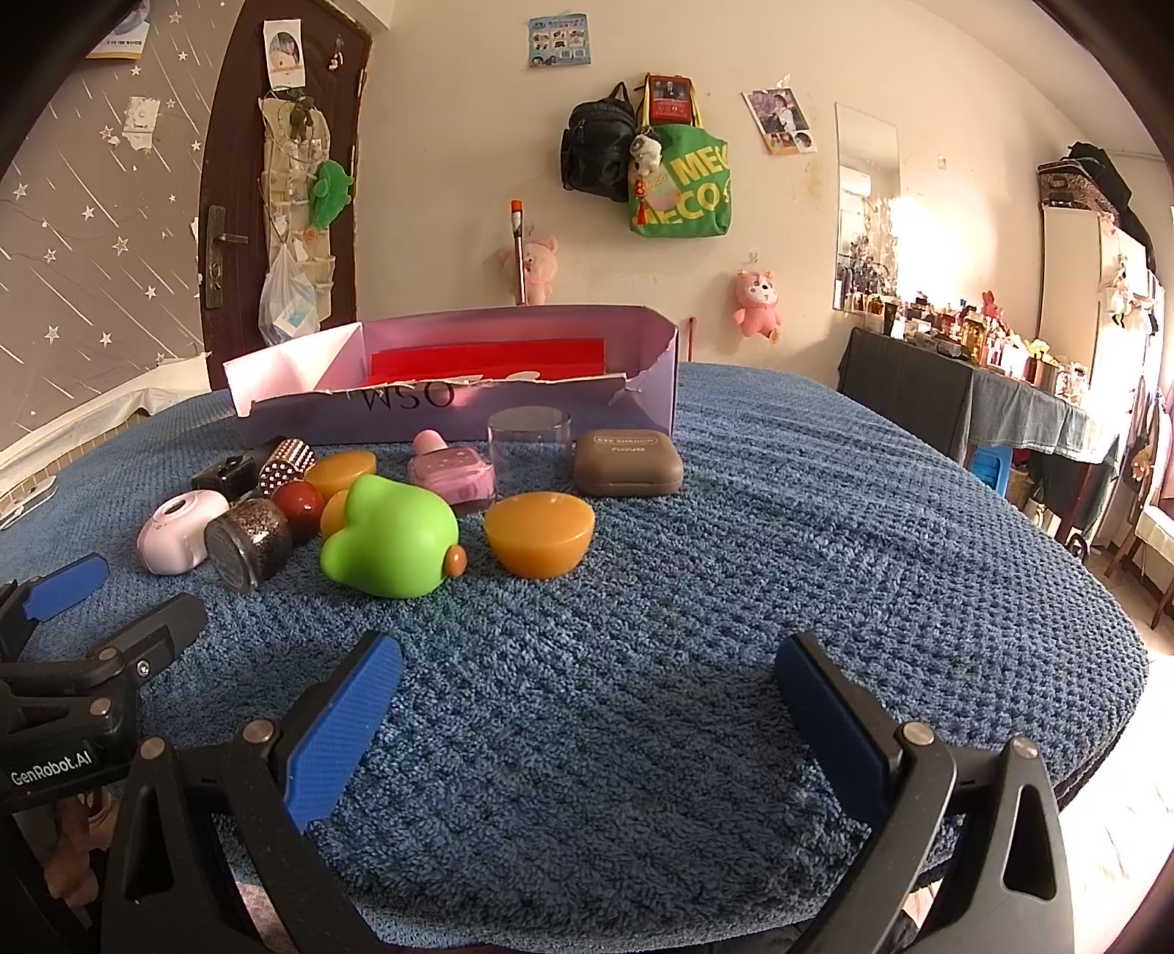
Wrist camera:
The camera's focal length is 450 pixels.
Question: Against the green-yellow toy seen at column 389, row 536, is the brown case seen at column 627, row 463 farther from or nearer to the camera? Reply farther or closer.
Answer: Farther

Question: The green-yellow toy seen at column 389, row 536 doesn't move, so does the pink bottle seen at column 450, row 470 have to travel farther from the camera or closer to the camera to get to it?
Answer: Closer

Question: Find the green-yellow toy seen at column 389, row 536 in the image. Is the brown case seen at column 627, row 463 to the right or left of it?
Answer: Right

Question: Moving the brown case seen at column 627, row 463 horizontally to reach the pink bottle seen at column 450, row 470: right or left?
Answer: Left

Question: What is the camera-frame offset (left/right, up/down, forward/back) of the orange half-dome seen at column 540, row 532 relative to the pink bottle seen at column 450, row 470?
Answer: Right: 1.7 inches, down: 0.9 inches, back: 1.5 inches

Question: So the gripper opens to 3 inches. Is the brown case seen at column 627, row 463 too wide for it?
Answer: No

